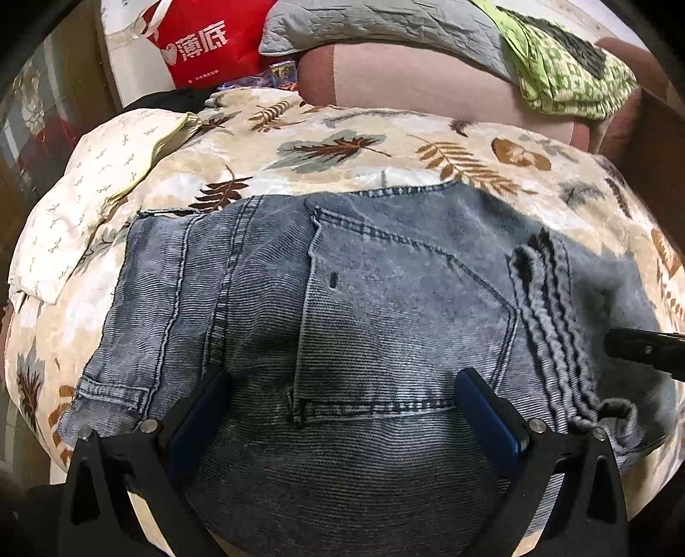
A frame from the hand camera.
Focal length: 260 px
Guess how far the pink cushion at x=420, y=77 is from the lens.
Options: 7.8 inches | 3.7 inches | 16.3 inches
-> 16.3 inches
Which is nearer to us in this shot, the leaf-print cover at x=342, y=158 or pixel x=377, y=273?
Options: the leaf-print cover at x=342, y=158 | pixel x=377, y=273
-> pixel x=377, y=273
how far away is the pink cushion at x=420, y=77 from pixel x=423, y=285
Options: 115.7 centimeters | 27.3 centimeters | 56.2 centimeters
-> 56.2 centimeters
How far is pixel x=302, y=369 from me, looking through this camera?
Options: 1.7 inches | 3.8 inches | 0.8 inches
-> 3.8 inches
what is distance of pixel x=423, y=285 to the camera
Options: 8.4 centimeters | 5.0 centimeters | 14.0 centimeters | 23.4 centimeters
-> 14.0 centimeters
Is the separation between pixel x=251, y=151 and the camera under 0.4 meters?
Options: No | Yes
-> Yes
